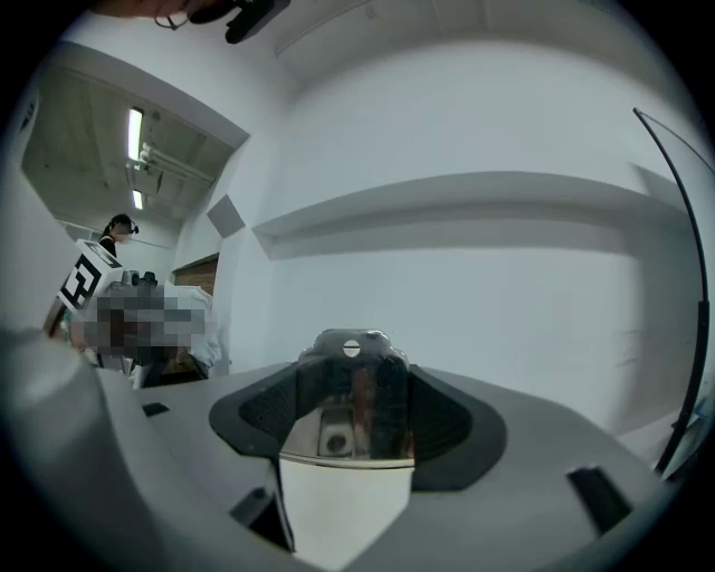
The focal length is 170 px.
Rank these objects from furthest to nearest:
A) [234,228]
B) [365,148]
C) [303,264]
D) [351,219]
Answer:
[234,228], [303,264], [351,219], [365,148]

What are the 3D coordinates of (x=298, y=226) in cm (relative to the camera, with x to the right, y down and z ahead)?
(-31.3, -29.2, 82.8)

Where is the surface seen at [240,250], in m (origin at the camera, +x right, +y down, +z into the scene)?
(-0.645, -0.171, 0.803)

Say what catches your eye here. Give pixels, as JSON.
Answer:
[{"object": "clip", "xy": [351, 406]}]

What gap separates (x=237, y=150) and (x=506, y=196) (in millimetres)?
1618

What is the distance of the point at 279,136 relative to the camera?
0.934m

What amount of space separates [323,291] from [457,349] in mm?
562

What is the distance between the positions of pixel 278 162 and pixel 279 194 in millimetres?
329

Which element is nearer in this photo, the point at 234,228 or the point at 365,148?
the point at 365,148

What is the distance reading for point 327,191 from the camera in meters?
0.604

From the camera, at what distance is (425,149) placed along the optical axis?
448mm

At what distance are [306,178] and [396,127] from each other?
1.451ft

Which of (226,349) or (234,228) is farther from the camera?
(234,228)

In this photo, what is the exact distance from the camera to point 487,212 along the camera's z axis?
0.472 metres

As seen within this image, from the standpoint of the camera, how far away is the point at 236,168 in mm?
732

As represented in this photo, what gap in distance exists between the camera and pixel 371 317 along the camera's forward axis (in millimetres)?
608

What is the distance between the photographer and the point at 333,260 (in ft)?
2.394

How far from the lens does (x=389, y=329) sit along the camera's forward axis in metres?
0.571
